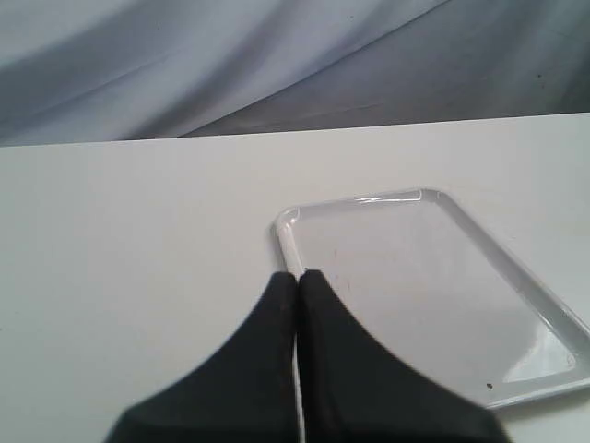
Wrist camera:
What is the lateral distance, with direction, from the gripper tips to the tray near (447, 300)? No need to be exact. Tell me briefly.
Answer: 12 centimeters to the right, roughly.
